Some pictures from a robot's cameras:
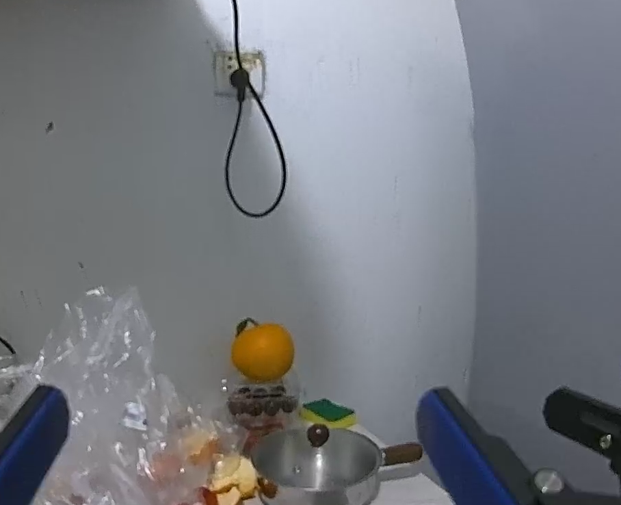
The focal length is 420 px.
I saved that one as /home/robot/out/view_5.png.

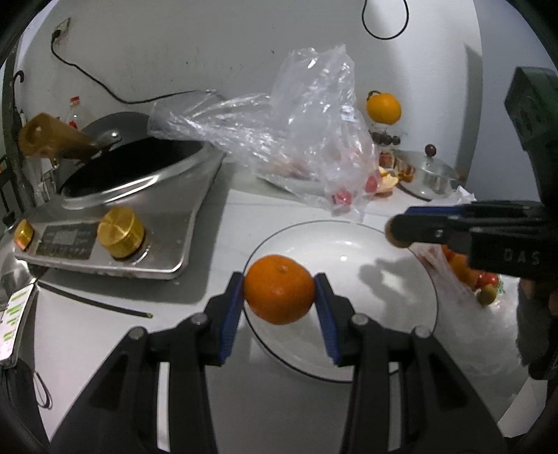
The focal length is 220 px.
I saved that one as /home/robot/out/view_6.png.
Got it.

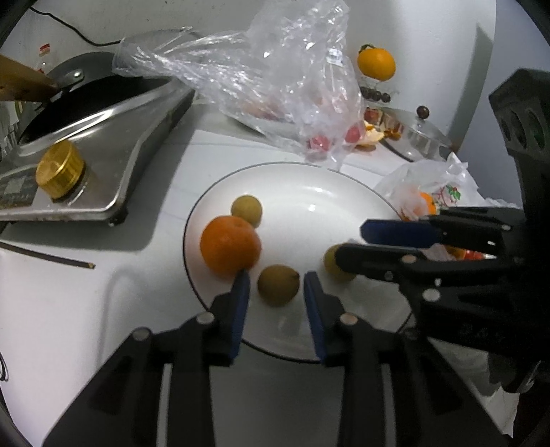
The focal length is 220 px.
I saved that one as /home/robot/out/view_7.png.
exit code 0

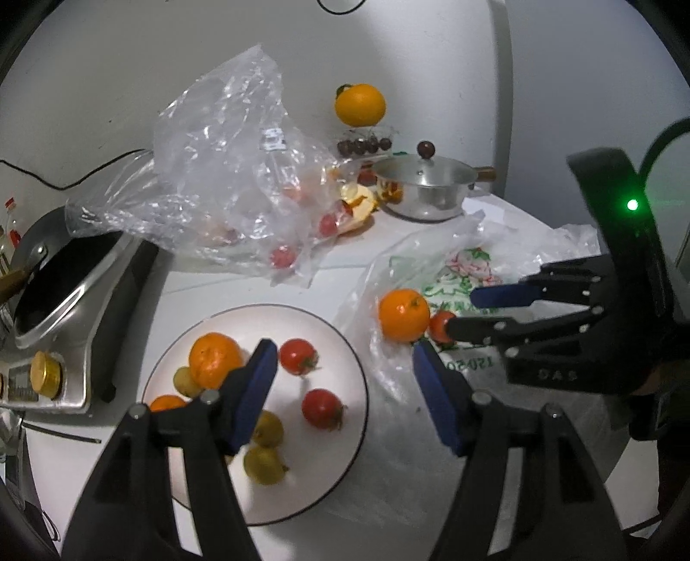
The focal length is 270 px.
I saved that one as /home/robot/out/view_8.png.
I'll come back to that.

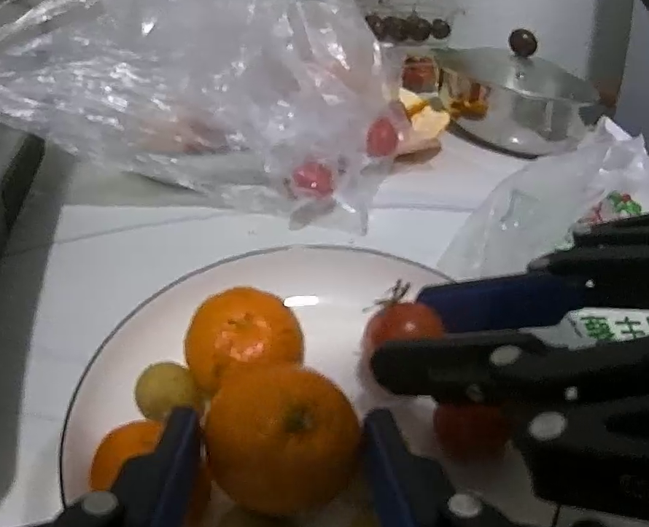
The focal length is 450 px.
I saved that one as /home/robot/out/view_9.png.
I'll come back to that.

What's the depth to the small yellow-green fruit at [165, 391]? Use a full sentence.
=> Measured from the camera, the small yellow-green fruit at [165, 391] is 0.148 m away.
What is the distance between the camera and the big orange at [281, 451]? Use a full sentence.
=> The distance between the lens and the big orange at [281, 451] is 0.094 m.
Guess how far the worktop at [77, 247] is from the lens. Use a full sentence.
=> The worktop at [77, 247] lies at roughly 0.267 m from the camera.
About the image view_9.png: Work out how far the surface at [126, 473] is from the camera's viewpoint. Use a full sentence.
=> The surface at [126, 473] appears at a camera distance of 0.081 m.
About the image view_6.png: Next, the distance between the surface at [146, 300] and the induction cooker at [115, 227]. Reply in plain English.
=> Straight-line distance, the surface at [146, 300] to the induction cooker at [115, 227]: 0.092 m.
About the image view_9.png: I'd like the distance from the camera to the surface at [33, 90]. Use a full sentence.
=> Relative to the camera, the surface at [33, 90] sits at a depth of 0.238 m.
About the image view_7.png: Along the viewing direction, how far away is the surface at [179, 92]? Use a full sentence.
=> Measured from the camera, the surface at [179, 92] is 0.224 m away.
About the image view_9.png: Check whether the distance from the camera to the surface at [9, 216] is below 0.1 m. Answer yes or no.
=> no
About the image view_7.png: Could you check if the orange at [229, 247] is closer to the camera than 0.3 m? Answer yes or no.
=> yes
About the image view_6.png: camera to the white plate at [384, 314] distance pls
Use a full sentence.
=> Looking through the camera, the white plate at [384, 314] is about 0.163 m away.
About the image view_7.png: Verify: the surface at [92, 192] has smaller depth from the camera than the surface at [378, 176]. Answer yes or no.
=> yes
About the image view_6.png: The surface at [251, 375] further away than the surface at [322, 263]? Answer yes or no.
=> no
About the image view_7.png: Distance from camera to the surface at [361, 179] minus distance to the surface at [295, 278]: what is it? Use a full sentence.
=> Along the optical axis, the surface at [361, 179] is offset behind the surface at [295, 278] by 0.149 m.
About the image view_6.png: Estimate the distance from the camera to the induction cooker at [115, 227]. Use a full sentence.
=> Relative to the camera, the induction cooker at [115, 227] sits at a depth of 0.126 m.
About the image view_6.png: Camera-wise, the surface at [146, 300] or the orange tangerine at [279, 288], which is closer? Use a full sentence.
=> Weighing the surface at [146, 300] against the orange tangerine at [279, 288] for camera distance, the nearer is the orange tangerine at [279, 288].
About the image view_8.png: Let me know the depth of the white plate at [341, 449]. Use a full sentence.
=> The distance between the camera and the white plate at [341, 449] comes out to 0.132 m.
